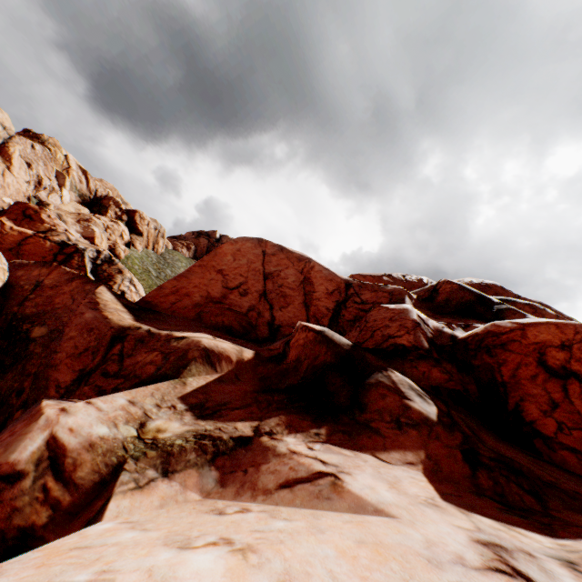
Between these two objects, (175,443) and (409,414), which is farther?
(409,414)

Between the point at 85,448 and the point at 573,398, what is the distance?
50.4 feet

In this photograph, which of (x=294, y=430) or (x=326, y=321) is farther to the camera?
(x=326, y=321)

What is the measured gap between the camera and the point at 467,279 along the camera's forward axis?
29.8 metres

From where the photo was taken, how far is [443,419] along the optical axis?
9.10 metres

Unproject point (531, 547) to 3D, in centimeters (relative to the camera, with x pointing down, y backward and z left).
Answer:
(389, -441, -365)

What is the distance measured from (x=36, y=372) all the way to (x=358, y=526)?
1465 cm

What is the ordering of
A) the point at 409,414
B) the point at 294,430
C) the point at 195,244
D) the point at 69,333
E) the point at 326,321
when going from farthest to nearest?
the point at 195,244, the point at 326,321, the point at 69,333, the point at 409,414, the point at 294,430

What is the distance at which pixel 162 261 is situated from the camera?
53281 millimetres

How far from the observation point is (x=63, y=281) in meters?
17.3

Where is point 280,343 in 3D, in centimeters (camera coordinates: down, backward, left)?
(281, -1562, 56)

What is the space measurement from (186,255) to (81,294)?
2070 inches

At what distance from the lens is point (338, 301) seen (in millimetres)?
21984

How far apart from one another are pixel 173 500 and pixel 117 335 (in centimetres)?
914

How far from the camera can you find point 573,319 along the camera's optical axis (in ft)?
84.4

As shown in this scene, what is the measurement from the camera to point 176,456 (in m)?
6.95

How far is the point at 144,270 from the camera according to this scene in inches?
1740

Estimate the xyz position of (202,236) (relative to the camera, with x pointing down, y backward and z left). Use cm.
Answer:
(-1408, -7575, 2308)

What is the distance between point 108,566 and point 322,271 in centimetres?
2140

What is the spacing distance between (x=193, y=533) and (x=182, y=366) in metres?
7.46

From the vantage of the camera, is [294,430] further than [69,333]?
No

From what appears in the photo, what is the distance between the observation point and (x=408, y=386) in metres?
10.8

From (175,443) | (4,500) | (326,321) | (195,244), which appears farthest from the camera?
(195,244)
